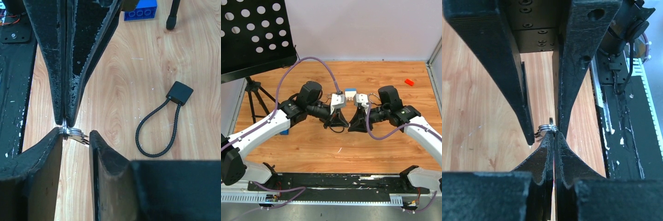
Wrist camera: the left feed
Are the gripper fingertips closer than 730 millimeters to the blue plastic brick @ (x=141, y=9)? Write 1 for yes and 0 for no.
1

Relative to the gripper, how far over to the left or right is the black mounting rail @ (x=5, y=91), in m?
Something like 0.154 meters to the left.

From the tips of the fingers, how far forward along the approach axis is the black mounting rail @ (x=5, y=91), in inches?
8.0 inches or so.

